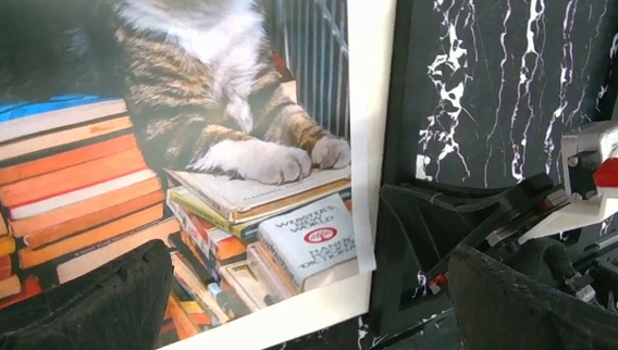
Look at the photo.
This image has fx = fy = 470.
Check the photo: how much farther is the spot at pixel (530, 51) than the spot at pixel (44, 154)? Measure in cm. Answer in JSON.
Answer: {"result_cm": 18.4}
Check the photo: how much farther is the spot at pixel (360, 290) than the spot at pixel (479, 198)? Measure in cm. Answer in JSON.
Answer: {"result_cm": 9.1}
Check the photo: how much farther is the spot at pixel (416, 269) than the spot at pixel (303, 202)? Measure in cm. Answer in JSON.
Answer: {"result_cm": 9.7}
Tell me how far into the scene the spot at pixel (506, 195) sits, measured from the camera. Measure in cm. Answer in JSON.
Answer: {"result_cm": 30.5}
